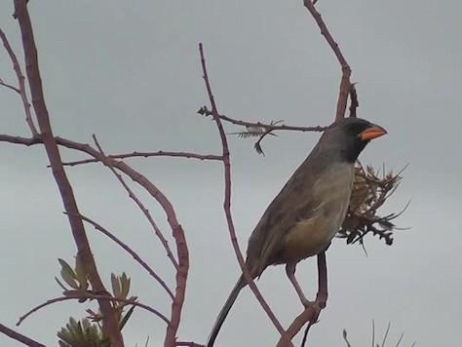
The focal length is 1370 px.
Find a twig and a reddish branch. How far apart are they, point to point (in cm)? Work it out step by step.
Twig: at (228, 195), depth ≈ 78.6 cm
Reddish branch: at (150, 155), depth ≈ 86.0 cm
Gap in the image plane ≈ 5.8 cm
Depth gap = 86.0 − 78.6 = 7.4 cm
Straight-line distance = √(gap in the image plane² + depth gap²) = √(5.8² + 7.4²) = 9.4 cm
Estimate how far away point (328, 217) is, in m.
1.158
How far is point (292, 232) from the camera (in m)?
1.199
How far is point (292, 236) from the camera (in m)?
1.198
